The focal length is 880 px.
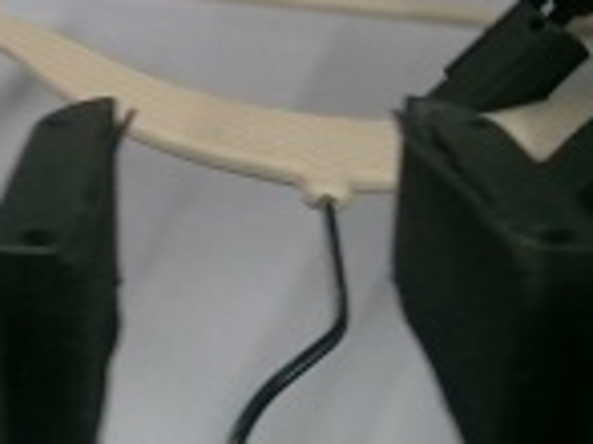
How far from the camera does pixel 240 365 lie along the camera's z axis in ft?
0.630

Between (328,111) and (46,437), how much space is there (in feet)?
0.516

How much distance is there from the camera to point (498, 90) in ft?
0.585

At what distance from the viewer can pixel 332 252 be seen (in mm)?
204

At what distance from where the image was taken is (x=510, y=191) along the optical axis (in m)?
0.086

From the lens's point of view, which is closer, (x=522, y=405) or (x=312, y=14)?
(x=522, y=405)

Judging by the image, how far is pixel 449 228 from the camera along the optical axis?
9.0 centimetres

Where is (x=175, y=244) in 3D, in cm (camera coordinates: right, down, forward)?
(-2.8, 0.5, 20.2)

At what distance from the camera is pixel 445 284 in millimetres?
92

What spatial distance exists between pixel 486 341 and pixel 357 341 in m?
0.116

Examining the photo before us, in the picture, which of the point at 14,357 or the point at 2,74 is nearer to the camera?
the point at 14,357

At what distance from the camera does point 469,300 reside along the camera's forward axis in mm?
87

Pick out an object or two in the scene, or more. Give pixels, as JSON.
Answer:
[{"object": "hanger", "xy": [123, 70]}]

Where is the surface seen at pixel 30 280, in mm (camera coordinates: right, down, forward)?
(-23, 5, 73)

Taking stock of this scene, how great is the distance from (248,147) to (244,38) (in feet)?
0.266

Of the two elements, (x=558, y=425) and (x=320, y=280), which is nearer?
(x=558, y=425)

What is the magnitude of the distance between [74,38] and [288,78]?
0.057m

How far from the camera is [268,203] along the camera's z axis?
211 mm
